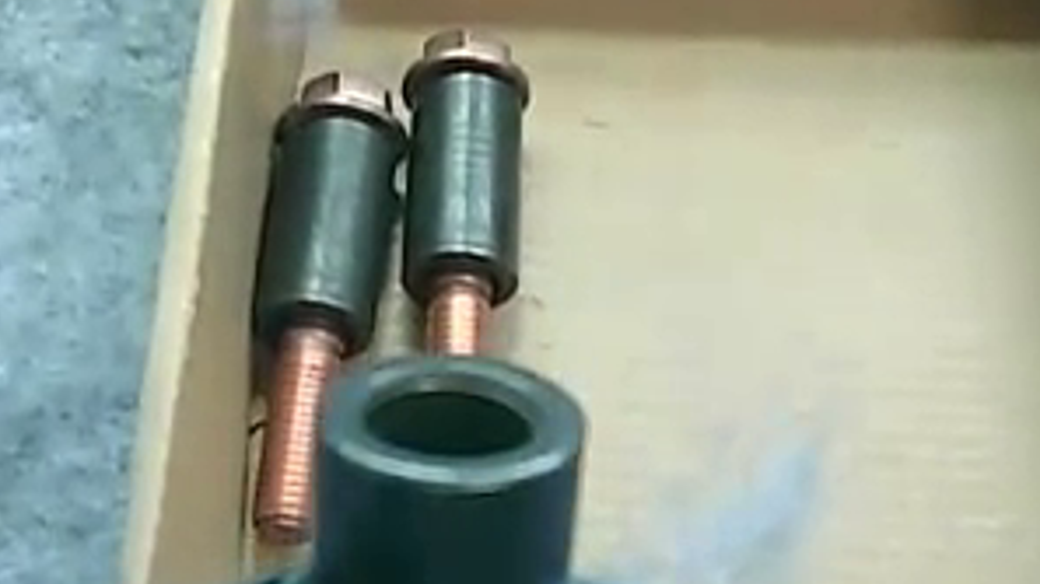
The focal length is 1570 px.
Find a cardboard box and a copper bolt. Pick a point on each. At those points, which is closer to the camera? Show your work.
Cardboard box: pixel (943, 166), depth ≈ 26.7 cm
Copper bolt: pixel (274, 505), depth ≈ 21.7 cm
Compare the depths: 21.7 < 26.7
Answer: copper bolt
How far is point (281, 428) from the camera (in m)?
0.221
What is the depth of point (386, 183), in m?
0.243
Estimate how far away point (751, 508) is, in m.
0.232
